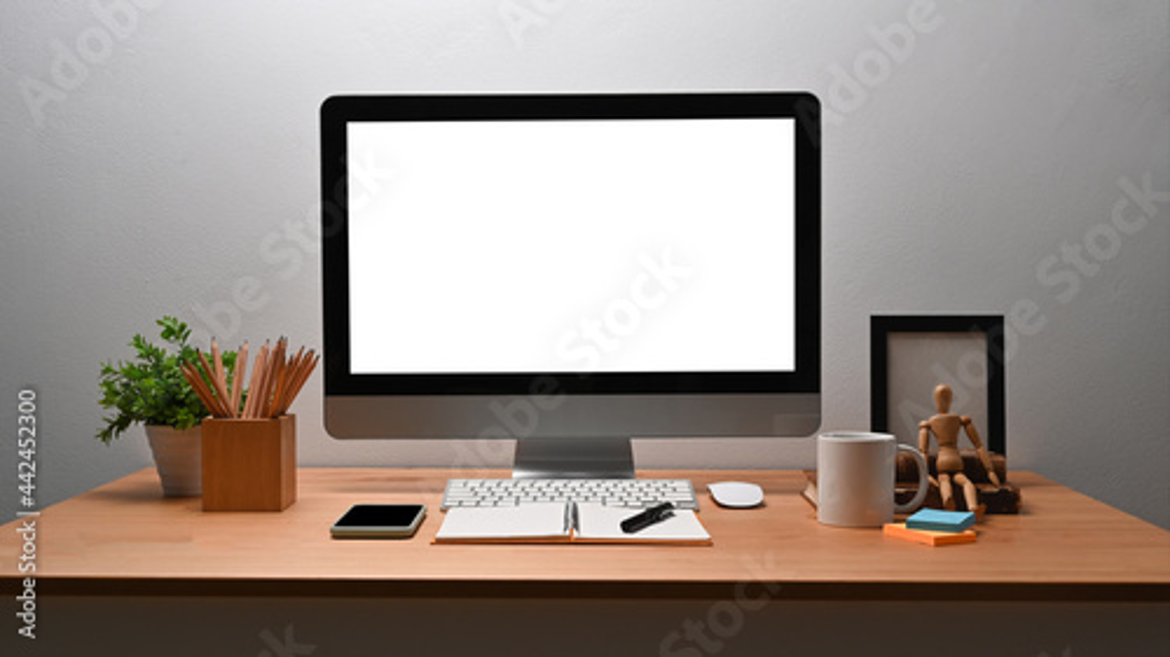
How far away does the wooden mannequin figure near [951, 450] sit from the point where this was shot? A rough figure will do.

1.5 m.

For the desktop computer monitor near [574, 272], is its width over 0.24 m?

Yep.

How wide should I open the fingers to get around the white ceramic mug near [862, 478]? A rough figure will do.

0.1 m.

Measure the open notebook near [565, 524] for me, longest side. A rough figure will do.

0.3 m.

